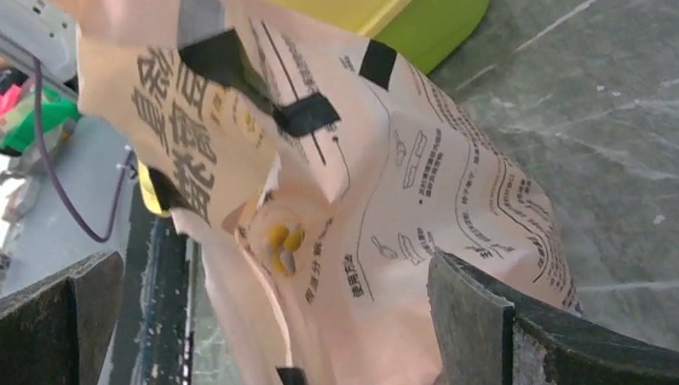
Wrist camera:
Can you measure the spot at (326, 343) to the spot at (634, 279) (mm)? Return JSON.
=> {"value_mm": 171}
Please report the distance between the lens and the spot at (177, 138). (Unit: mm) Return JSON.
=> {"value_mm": 156}
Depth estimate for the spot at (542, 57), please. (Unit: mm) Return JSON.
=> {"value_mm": 363}
